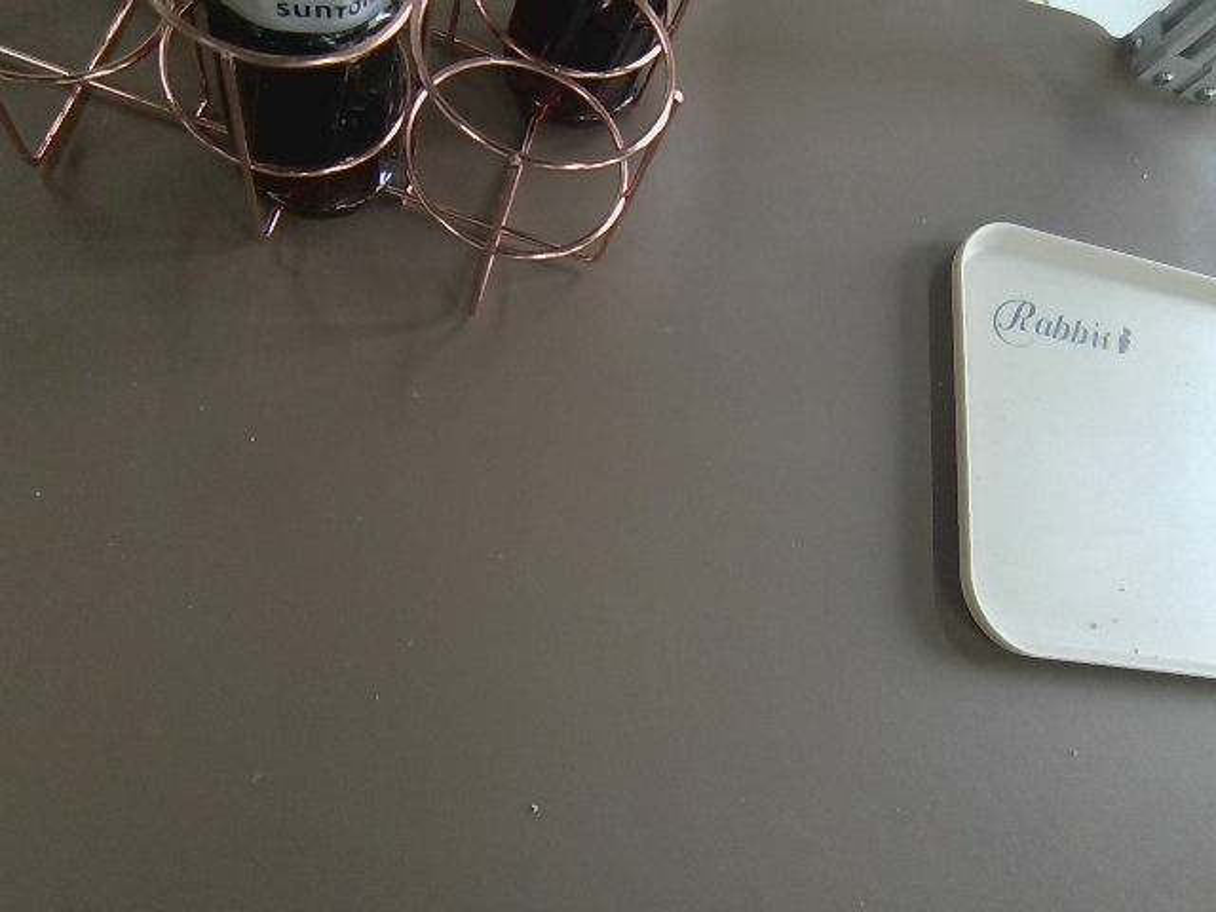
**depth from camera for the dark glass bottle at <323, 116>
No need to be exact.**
Seen from the camera, the dark glass bottle at <323, 116> lies at a depth of 31cm.

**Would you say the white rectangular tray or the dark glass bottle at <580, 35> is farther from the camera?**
Given the white rectangular tray and the dark glass bottle at <580, 35>, the farther one from the lens is the white rectangular tray.

